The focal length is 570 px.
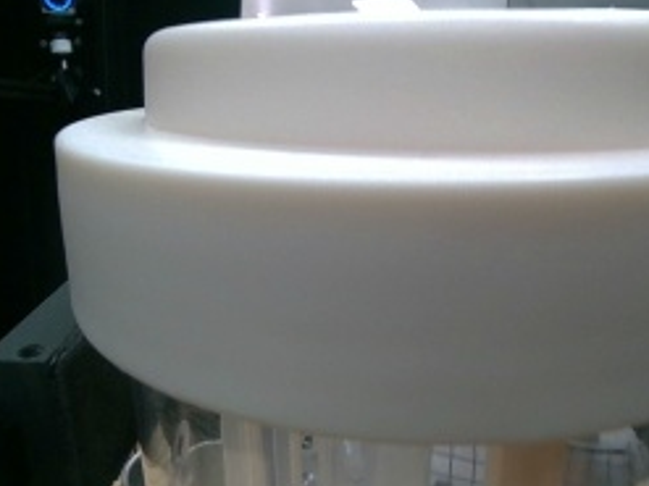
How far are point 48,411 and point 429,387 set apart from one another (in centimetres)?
4.9

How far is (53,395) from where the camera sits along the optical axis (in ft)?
0.23

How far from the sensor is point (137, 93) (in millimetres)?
1458

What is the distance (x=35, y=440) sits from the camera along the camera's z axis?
0.235 feet

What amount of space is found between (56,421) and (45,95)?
146.1 cm

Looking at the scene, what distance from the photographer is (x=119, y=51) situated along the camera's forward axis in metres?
1.44

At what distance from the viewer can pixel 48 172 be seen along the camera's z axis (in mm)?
1394

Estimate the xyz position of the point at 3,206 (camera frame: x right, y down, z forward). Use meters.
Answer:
(-0.749, -0.086, 1.347)

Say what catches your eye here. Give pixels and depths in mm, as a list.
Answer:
- white lid [426, 227]: 44 mm

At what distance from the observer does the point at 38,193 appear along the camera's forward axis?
1387mm

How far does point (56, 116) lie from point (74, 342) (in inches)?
59.38

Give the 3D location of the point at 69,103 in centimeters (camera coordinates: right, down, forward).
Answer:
(-60.7, -33.3, 137.1)

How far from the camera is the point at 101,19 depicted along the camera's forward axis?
1.39m

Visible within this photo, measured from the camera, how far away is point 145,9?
147.9 centimetres
